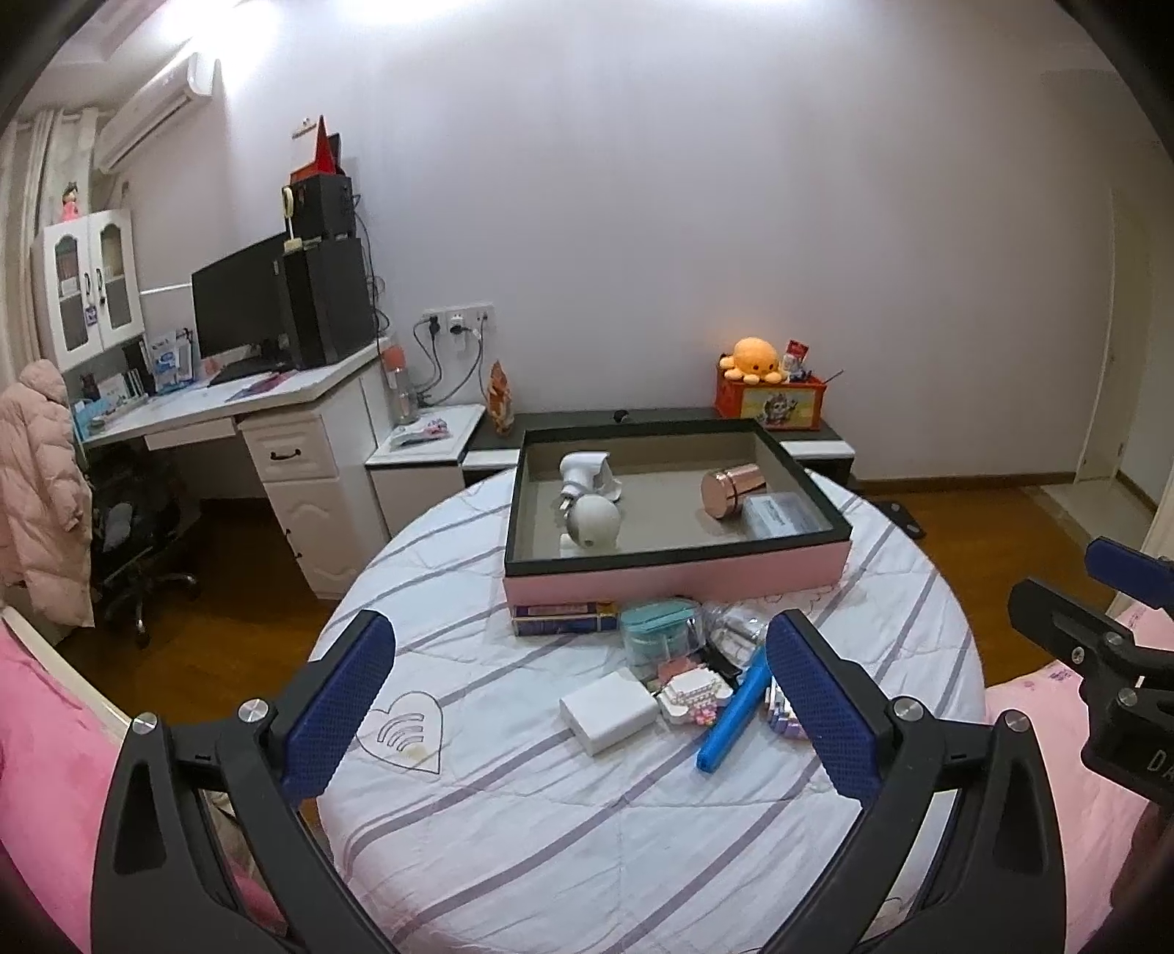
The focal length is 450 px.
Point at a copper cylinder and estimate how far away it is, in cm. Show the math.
Location: (727, 490)
Opposite edges: (729, 468), (738, 513)
Apparent size = √((738 − 729)² + (513 − 468)²) = 46 px
Actual size ≈ 4.4 cm
Depth = focal length × actual size ÷ apparent size = 450 × 4.4 ÷ 46 = 43.0 cm
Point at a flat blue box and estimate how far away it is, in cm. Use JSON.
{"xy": [566, 617], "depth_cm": 32.2}
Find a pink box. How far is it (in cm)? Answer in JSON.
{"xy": [683, 577], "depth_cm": 32.5}
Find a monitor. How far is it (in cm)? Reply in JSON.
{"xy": [242, 309], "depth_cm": 118.4}
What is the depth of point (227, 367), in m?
1.34
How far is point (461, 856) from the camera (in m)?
0.18
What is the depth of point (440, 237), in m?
1.25
